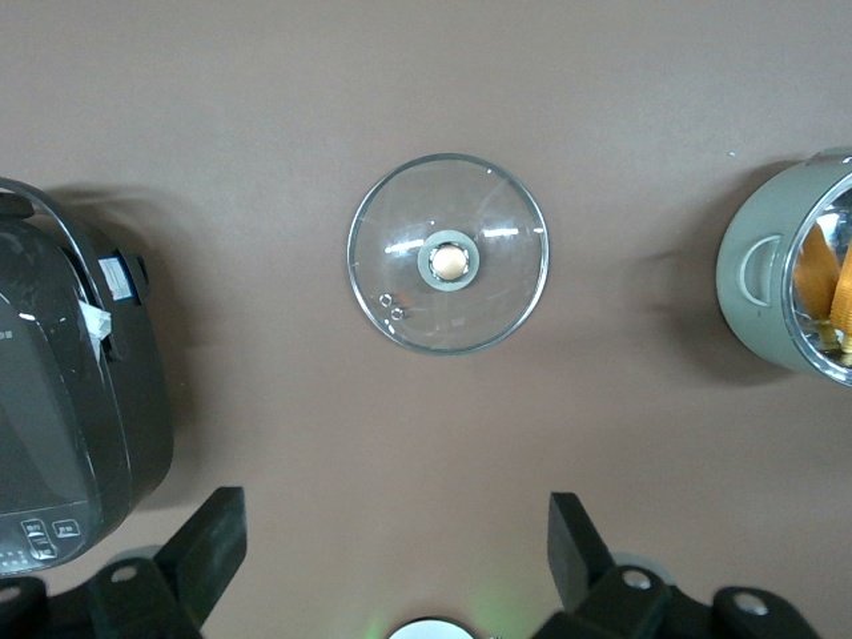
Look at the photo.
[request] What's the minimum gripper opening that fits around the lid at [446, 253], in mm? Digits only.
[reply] 242
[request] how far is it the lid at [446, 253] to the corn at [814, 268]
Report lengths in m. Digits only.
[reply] 0.409
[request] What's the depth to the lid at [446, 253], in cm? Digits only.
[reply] 58.1
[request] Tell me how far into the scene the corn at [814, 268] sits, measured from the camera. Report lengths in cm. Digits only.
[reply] 56.8
